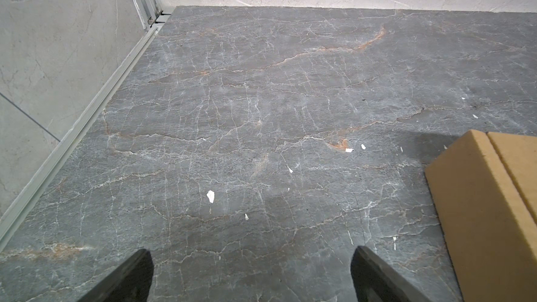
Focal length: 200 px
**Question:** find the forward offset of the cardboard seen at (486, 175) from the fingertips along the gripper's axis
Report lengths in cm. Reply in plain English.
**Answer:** Along where the gripper points, the separation between its tips and the cardboard seen at (486, 175) is 4.0 cm.

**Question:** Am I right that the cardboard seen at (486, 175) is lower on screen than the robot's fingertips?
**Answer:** No.

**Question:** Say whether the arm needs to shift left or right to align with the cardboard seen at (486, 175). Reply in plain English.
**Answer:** To center on the cardboard seen at (486, 175), the arm must translate right.

